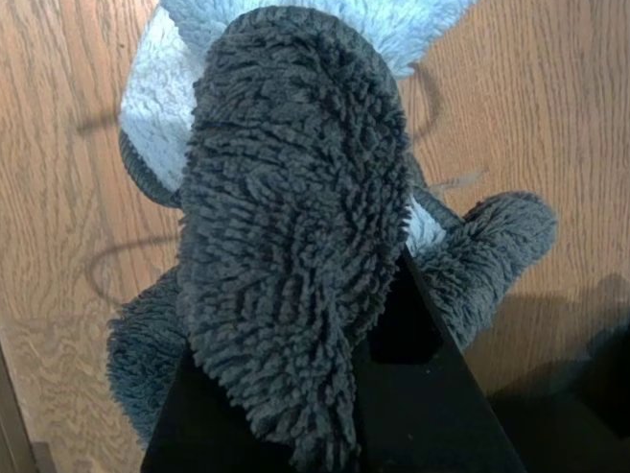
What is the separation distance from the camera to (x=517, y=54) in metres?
0.491

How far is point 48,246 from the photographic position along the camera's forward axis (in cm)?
53.2

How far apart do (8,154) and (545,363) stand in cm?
52.1

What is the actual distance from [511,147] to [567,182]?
0.059m

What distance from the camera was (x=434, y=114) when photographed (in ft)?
1.668

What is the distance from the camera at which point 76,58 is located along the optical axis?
464 millimetres

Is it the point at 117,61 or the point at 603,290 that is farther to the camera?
the point at 603,290

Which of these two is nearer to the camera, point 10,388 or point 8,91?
point 8,91

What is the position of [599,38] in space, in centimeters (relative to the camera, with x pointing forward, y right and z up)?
(48.9, 21.4, 15.0)

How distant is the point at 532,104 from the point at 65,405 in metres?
0.511

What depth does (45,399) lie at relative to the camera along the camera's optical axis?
0.604 m

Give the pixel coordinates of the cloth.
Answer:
(292, 215)

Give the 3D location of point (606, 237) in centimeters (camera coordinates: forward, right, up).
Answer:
(56.6, 24.8, 0.0)

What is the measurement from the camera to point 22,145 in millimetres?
490

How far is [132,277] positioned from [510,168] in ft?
1.107

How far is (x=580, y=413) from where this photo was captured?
574 millimetres

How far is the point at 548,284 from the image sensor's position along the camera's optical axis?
583mm
